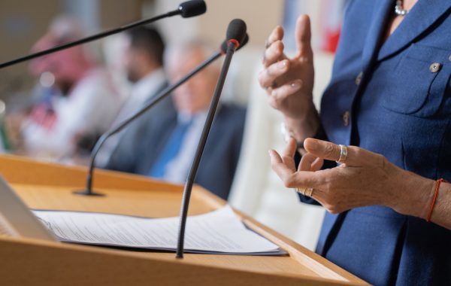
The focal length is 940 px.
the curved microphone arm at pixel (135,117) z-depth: 5 feet
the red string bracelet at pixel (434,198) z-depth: 4 feet
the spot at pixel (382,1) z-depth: 4 feet
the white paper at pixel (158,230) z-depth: 4 feet
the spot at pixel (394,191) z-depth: 4 feet
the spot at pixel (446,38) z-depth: 4 feet
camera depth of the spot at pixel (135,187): 5 feet
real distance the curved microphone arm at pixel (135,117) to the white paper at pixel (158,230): 1 foot
